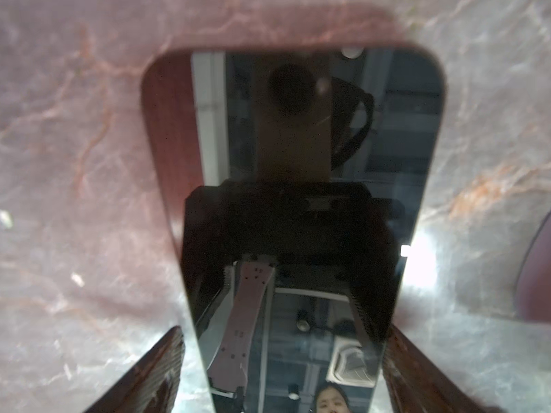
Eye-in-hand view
depth to pixel column 30, row 371 = 4.5 inches.
farther from camera (pixel column 40, row 326 vs pixel column 173, row 132) = Pixel column 40, row 326.
pixel column 321, row 106 camera distance = 2.4 inches.
pixel column 113, row 197 z-depth = 3.0 inches.
